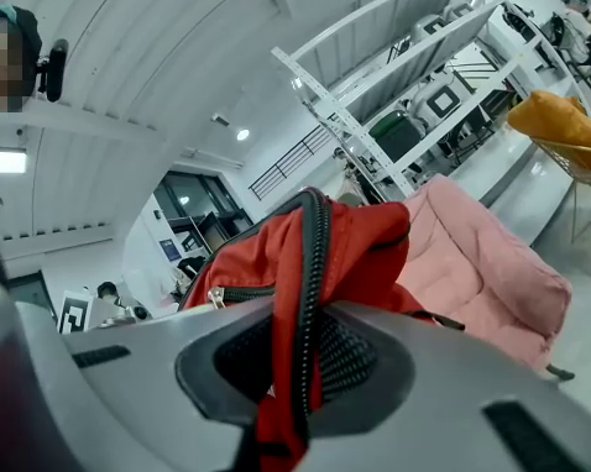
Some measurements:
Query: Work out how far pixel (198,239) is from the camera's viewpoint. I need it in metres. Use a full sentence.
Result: In camera coordinates, pixel (198,239) has a depth of 4.21 metres.
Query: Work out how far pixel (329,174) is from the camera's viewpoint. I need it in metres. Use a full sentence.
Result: In camera coordinates, pixel (329,174) has a depth of 5.84 metres.
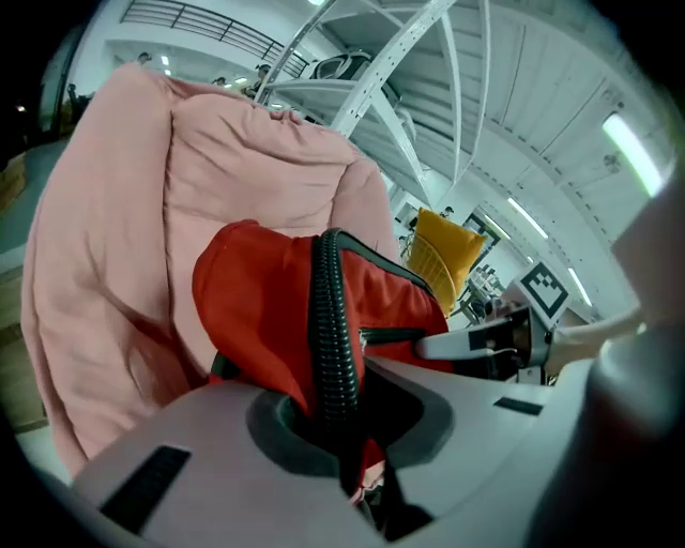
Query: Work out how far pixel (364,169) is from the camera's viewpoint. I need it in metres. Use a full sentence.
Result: In camera coordinates, pixel (364,169) has a depth of 0.39 metres.
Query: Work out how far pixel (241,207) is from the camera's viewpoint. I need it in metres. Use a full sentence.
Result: In camera coordinates, pixel (241,207) has a depth of 0.24 metres.
